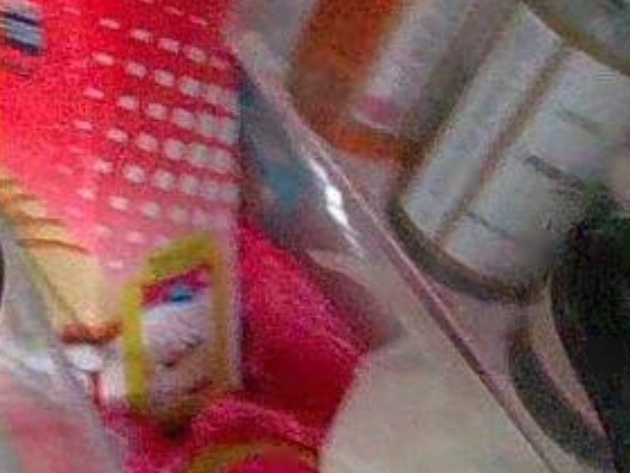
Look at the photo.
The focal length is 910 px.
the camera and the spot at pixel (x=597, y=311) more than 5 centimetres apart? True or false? true
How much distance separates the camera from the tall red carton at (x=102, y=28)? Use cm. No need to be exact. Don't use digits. twenty-five centimetres
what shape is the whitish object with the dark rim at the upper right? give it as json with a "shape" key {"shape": "cylinder"}
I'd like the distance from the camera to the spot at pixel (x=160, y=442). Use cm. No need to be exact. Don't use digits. thirty-two centimetres
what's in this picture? a blurry close-up of red packaging with rows of pale dots, some bright pinkish-red material, a clear plastic-looking edge and a whitish cylindrical object at the upper right.
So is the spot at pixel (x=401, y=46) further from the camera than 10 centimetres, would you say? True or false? true
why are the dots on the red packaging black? the dots on the red packaging are actually white or pale pink, not black.
